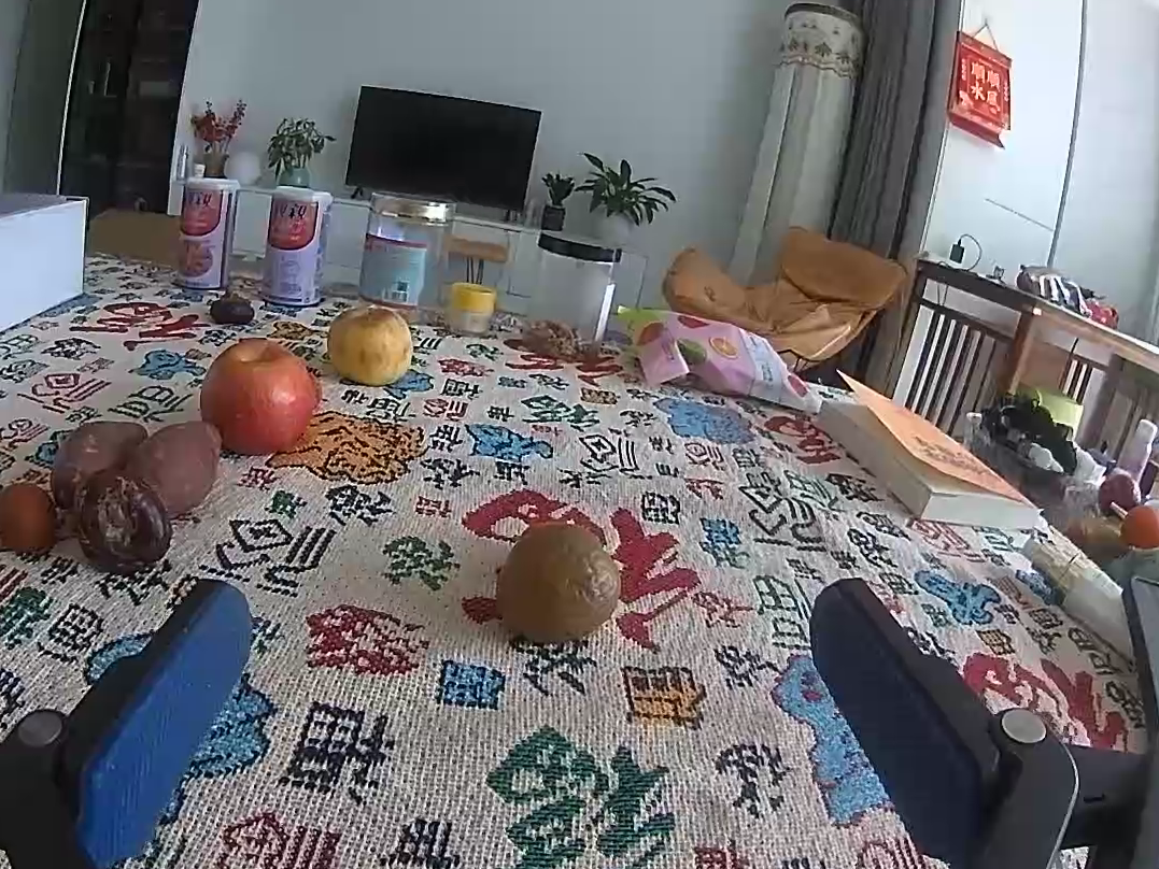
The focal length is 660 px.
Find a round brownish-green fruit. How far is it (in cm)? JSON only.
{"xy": [555, 577], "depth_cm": 24.7}
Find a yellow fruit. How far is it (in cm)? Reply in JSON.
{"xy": [369, 344], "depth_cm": 47.0}
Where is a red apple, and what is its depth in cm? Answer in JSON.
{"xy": [262, 393], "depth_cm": 33.7}
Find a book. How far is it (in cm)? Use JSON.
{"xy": [944, 485], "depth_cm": 43.2}
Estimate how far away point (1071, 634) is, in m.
0.291
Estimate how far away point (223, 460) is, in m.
0.340
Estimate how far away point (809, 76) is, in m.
2.507
